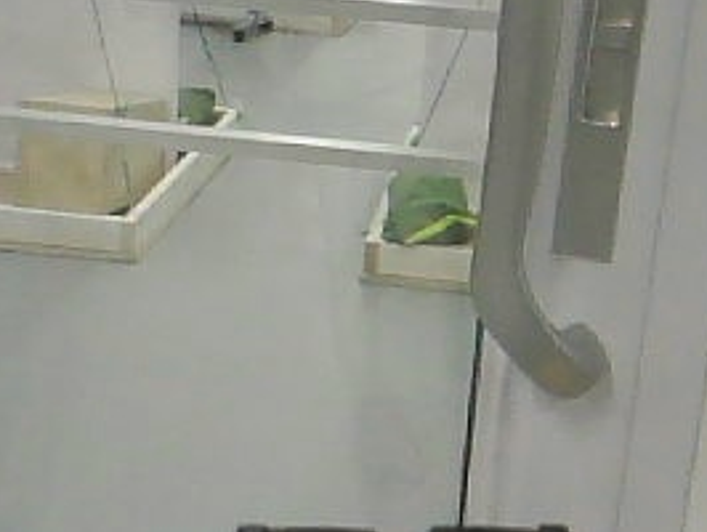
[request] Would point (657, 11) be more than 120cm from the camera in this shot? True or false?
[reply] False.
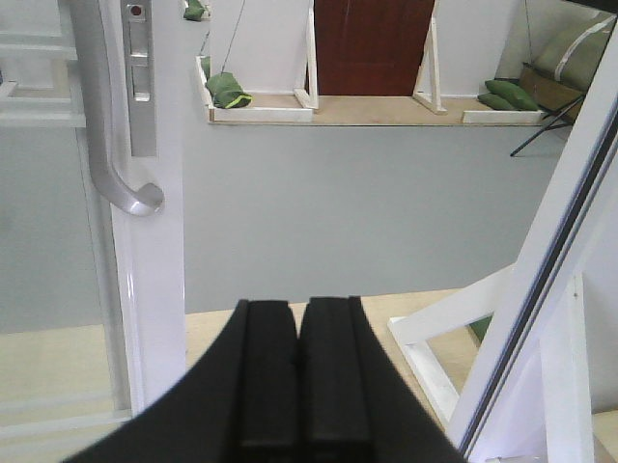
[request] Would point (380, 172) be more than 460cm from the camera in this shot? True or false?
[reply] False.
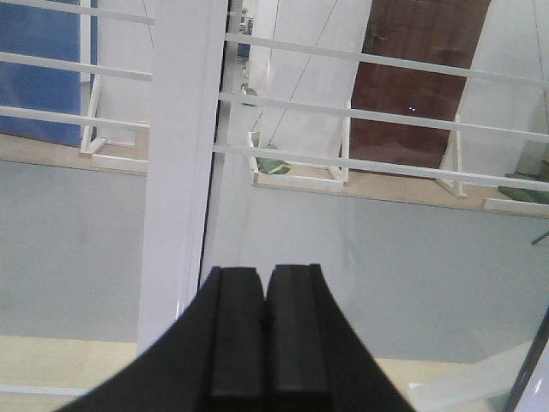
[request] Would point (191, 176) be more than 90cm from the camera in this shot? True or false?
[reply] False.
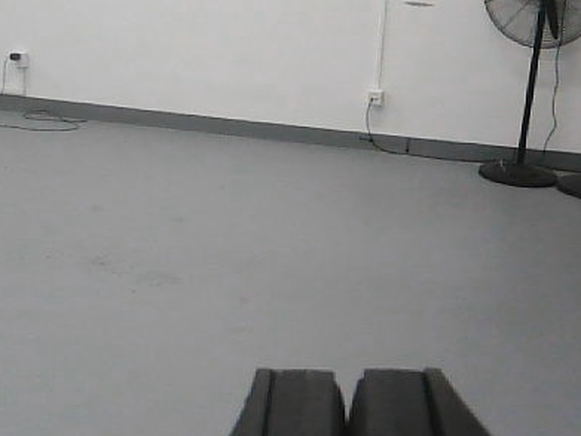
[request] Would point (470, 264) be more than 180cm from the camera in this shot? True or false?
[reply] True.
